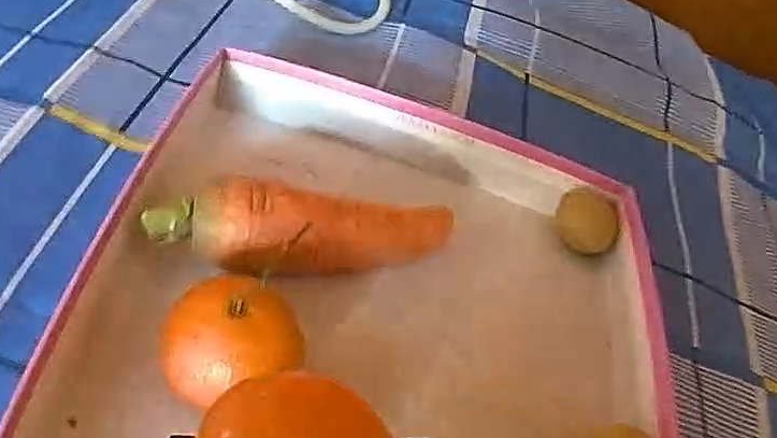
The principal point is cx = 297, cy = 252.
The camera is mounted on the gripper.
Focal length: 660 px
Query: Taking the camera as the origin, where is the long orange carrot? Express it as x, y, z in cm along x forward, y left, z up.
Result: (20.0, 1.5, 1.7)
